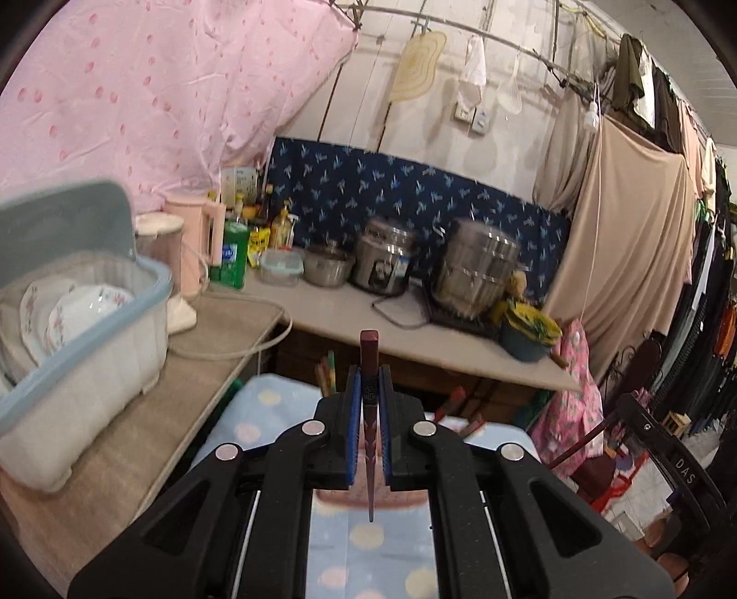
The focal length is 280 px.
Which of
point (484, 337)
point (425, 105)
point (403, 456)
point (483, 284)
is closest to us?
point (403, 456)

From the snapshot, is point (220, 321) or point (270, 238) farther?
point (270, 238)

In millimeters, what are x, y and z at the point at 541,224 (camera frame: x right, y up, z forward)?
(795, 342, 1102)

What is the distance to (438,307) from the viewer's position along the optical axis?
992mm

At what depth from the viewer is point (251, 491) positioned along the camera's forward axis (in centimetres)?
6.1

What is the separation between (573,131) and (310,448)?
5.062 ft

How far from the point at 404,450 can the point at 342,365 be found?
0.869 meters

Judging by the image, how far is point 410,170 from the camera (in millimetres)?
1104

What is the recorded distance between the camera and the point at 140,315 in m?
0.266

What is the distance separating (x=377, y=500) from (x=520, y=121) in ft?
5.146

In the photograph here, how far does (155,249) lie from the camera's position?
0.425 m

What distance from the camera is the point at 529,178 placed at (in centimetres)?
117.3

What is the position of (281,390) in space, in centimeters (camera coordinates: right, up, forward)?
(-18.2, -18.9, 54.8)

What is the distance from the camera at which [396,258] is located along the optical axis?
3.238ft

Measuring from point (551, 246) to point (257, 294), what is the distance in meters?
1.241

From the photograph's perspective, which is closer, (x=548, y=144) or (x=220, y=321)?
(x=220, y=321)

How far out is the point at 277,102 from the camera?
2.816 feet
